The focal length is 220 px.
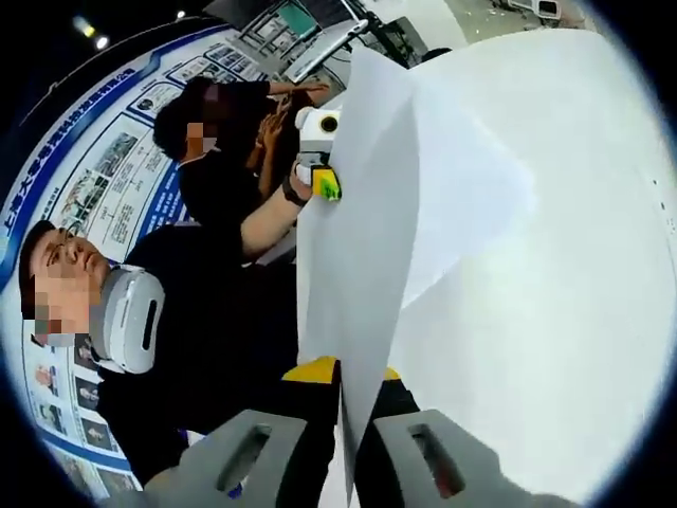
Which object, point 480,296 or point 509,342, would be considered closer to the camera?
point 509,342

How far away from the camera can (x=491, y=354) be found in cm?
15.8

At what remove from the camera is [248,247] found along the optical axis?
48.9 cm

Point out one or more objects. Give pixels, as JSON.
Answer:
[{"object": "table", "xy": [592, 349]}, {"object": "poster board", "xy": [111, 185]}]

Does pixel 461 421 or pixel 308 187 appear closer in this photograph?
pixel 461 421

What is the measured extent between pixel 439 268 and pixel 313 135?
0.222 meters

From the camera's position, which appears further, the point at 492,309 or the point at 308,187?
the point at 308,187

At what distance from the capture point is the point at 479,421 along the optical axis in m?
0.136

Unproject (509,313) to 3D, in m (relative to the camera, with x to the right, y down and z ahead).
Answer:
(0.159, 0.053, 0.159)

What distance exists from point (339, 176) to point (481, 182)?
167 millimetres

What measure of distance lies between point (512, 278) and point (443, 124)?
243 millimetres

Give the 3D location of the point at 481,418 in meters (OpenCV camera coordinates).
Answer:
(0.136, 0.154, 0.136)

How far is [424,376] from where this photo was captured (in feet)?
0.631

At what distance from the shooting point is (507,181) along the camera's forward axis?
189 millimetres

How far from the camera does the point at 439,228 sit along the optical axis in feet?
0.768

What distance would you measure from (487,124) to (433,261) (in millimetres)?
216

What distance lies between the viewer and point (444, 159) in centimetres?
25.2

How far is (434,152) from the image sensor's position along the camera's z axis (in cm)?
26.5
